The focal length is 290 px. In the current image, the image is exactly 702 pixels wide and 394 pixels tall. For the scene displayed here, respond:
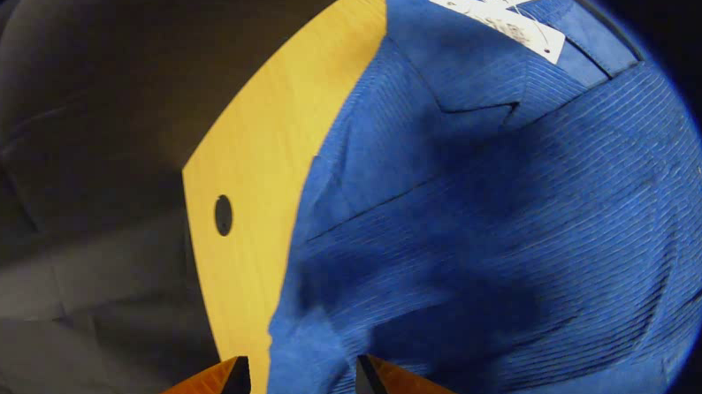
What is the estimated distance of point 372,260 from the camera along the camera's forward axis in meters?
0.172

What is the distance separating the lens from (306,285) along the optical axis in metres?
0.217

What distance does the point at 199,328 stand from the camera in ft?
1.846

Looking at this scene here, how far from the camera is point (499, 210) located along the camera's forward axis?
130mm

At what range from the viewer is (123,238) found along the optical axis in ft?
1.367

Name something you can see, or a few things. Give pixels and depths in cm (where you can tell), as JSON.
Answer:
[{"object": "white tag", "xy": [498, 17]}, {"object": "blue garment", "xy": [498, 211], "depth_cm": 13.0}, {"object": "yellow table", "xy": [251, 184], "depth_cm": 29.7}]

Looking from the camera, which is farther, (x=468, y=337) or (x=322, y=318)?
(x=322, y=318)

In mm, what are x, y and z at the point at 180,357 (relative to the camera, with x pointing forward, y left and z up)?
(517, 424, -462)

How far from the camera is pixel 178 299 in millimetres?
526

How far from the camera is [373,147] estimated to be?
0.181 metres

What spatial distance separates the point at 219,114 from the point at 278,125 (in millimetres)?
139

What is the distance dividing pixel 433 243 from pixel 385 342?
7.7cm

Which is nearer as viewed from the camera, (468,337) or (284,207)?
(468,337)

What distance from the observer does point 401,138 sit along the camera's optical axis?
17.0cm

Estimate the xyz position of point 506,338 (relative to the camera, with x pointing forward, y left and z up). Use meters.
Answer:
(0.113, -0.085, -0.074)

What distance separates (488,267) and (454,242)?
0.080 ft

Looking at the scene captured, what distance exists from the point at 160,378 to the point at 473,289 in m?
0.799

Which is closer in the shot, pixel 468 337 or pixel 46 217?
pixel 468 337
